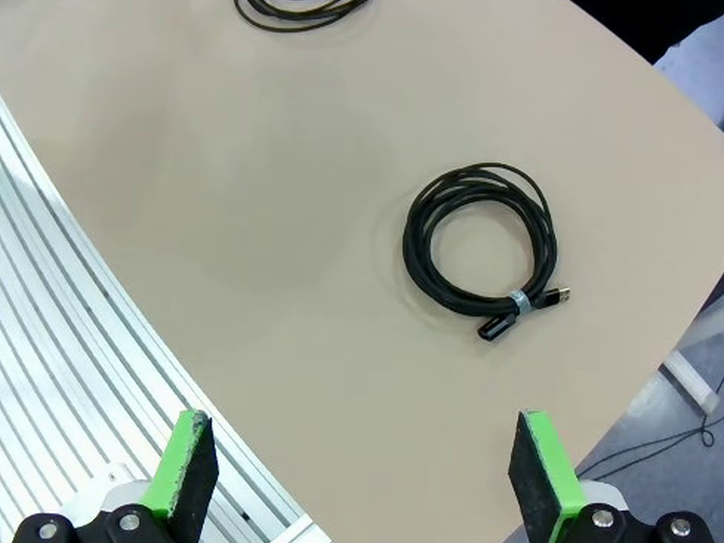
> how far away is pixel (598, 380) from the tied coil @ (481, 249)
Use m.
approx 0.158 metres
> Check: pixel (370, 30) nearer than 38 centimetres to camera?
No
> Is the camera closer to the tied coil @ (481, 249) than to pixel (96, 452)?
Yes
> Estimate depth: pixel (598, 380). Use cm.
I'd estimate 43.1 centimetres.
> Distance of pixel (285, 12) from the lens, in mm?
It's 546 millimetres away.
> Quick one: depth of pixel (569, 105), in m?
Roughly 0.518 metres.
